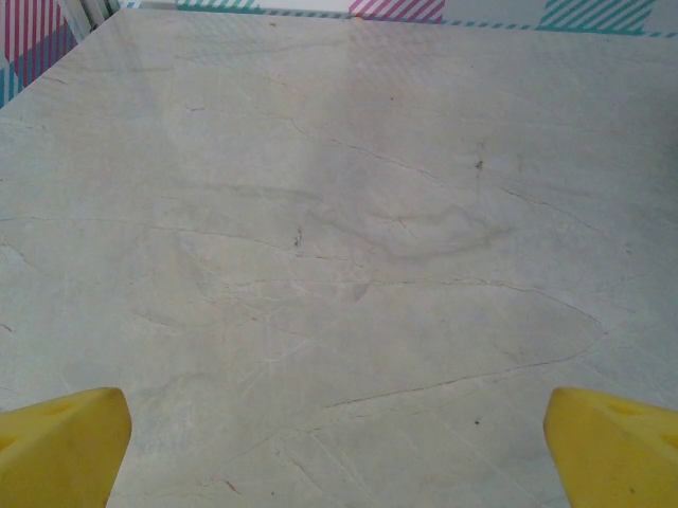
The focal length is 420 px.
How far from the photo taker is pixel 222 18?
0.369 meters

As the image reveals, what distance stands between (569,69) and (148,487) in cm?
36.2

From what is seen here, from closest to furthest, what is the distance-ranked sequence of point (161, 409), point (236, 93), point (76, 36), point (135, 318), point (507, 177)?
point (161, 409)
point (135, 318)
point (507, 177)
point (236, 93)
point (76, 36)

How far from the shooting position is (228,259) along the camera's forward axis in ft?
0.637

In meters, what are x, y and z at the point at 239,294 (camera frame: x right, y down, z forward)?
(-0.041, 0.017, 0.182)

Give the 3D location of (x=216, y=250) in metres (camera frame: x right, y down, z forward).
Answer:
(-0.055, -0.002, 0.198)

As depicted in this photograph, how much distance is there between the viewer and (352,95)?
0.931 ft

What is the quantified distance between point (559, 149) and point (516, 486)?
192mm

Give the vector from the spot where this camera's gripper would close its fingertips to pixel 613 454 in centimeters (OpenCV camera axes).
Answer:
(4.9, 0.0, -2.0)

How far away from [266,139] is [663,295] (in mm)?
218

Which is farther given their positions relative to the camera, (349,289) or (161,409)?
(349,289)

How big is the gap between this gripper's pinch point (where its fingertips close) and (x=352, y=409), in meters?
0.061

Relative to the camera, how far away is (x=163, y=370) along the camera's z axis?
160mm

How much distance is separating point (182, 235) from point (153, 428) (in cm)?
9.2

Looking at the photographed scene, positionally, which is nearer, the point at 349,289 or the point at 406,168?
the point at 349,289

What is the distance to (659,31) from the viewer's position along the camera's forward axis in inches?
14.43

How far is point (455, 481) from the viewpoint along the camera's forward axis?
0.442 feet

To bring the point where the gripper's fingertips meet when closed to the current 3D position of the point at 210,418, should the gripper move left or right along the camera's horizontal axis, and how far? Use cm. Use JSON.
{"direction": "left", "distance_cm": 4.5}

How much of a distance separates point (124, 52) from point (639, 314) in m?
0.382

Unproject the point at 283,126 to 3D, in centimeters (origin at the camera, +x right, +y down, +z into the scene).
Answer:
(-3.1, -8.1, 26.1)

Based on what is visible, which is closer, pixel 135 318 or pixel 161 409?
pixel 161 409

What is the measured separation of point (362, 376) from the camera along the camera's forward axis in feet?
0.518

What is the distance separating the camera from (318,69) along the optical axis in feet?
1.011

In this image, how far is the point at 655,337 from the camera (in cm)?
16.7

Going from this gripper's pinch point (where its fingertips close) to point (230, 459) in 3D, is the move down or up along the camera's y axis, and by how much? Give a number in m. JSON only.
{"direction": "down", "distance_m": 0.034}

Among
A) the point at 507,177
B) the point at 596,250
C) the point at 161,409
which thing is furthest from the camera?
the point at 507,177

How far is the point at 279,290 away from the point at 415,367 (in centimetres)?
6.6
